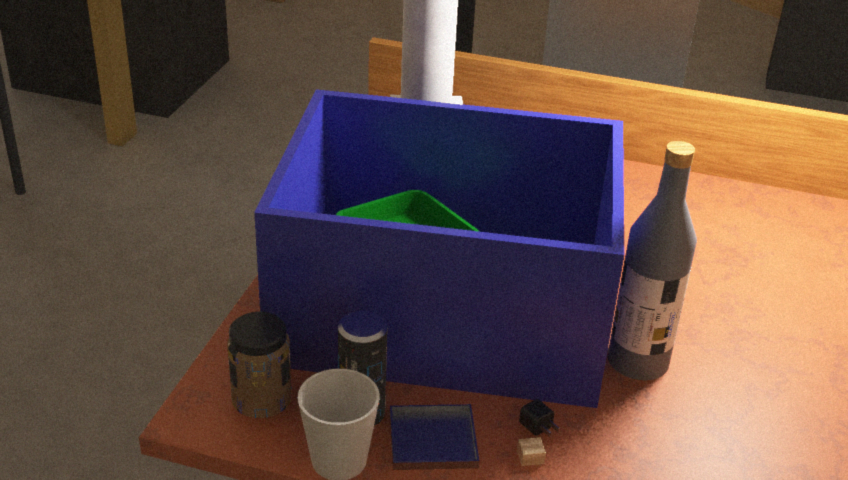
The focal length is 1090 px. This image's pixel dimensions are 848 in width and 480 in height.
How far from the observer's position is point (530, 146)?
4.645 ft

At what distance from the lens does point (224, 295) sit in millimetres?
2661

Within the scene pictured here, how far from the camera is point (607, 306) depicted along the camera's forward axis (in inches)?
46.69

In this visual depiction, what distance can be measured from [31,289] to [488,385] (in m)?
1.720

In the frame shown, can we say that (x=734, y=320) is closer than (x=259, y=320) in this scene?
No

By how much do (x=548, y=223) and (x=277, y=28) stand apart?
2691 millimetres

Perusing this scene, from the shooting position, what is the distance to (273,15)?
4.060 meters

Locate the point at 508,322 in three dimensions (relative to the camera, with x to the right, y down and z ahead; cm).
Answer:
(9.5, 9.2, 121.8)

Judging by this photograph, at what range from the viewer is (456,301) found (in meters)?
1.212

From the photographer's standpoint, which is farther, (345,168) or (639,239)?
(345,168)

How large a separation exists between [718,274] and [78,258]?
5.904 ft

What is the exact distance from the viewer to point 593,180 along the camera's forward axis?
143.1cm

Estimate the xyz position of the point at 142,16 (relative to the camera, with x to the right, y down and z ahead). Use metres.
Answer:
(-0.828, -0.657, 3.201)

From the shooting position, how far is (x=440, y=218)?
1439 millimetres

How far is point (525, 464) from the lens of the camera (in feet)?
3.901

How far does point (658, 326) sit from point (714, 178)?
20.48 inches

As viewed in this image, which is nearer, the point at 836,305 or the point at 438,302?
the point at 438,302
